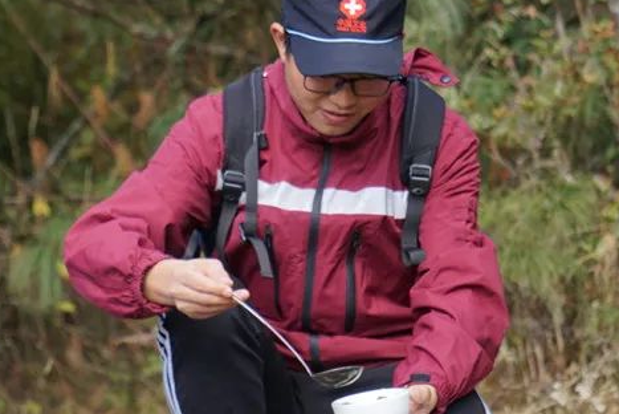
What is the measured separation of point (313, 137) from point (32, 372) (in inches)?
299

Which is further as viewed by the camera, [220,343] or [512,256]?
[512,256]

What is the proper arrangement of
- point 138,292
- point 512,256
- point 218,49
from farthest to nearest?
point 218,49
point 512,256
point 138,292

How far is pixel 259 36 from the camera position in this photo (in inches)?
558

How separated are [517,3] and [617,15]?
649 mm

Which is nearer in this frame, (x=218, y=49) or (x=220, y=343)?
(x=220, y=343)

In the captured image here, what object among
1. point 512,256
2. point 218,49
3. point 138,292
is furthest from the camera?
point 218,49

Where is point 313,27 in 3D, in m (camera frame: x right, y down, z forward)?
(0.01, -0.33, 6.99)

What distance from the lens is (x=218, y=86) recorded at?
14.1 meters

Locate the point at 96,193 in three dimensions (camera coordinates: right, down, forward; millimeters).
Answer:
(-791, -52, 13910)

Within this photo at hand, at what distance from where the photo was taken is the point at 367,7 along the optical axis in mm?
6934

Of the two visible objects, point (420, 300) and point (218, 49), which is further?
point (218, 49)

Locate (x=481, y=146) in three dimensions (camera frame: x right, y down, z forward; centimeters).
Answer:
(56, -20, 1228)

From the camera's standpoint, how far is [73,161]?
15244 mm

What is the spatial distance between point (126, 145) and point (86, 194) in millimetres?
1134

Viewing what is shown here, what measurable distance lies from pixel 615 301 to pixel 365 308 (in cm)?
458

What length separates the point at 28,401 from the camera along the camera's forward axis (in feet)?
46.1

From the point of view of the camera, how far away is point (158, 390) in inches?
558

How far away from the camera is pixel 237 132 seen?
7.24 m

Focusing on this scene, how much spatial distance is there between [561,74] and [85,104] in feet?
13.1

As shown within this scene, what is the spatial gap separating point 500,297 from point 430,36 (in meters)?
4.68

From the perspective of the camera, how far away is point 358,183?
284 inches

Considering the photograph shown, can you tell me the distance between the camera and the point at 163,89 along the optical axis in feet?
47.8
